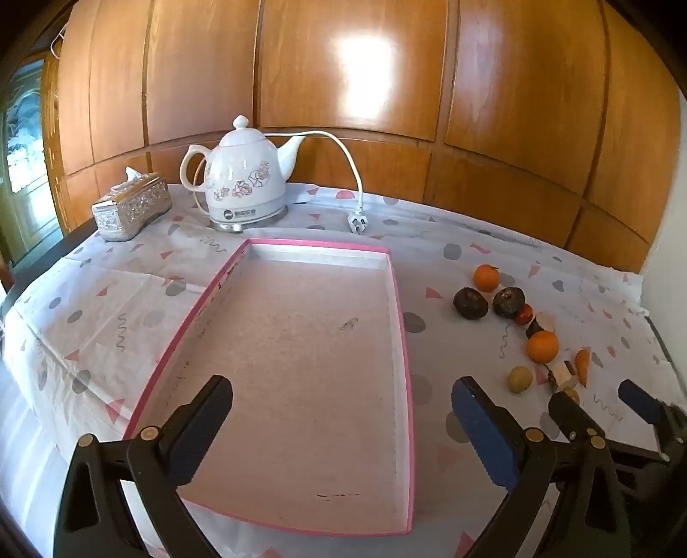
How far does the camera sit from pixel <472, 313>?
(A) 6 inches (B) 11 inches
B
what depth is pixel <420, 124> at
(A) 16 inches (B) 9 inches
A
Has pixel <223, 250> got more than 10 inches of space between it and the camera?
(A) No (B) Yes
B
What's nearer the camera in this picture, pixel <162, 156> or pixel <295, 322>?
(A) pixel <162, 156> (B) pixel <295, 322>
B
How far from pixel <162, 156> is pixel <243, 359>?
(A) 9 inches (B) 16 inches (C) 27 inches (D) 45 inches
C
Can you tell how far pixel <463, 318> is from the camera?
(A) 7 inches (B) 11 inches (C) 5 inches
B
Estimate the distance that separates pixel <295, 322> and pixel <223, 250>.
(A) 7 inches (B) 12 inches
A
